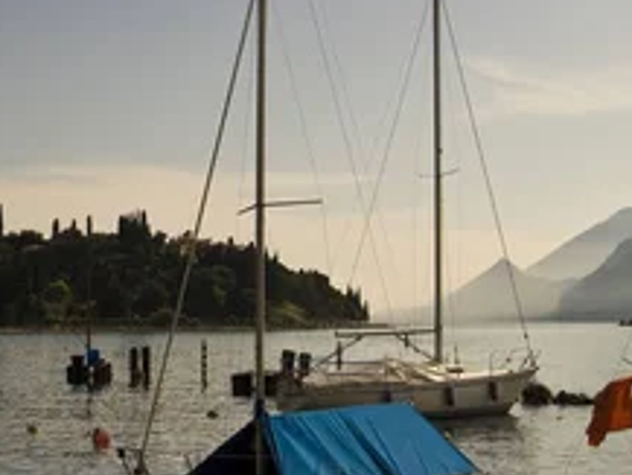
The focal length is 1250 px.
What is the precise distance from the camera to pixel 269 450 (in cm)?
2423

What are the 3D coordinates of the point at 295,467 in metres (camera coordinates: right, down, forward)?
(-0.39, 4.47, 24.02)

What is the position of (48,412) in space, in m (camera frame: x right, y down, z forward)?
(-13.65, 8.96, 63.69)

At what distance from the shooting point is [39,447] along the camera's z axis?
46.9 meters

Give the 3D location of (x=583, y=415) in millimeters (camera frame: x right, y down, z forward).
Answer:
(13568, 9027, 62671)

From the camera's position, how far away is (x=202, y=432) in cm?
5411

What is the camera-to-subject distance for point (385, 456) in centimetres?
2593

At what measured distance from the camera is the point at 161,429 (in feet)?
182

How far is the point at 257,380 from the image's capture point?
86.2 ft

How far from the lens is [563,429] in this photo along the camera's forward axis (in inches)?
2168

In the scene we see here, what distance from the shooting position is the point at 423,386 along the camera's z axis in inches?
2183

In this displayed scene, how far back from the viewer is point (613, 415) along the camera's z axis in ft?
70.0
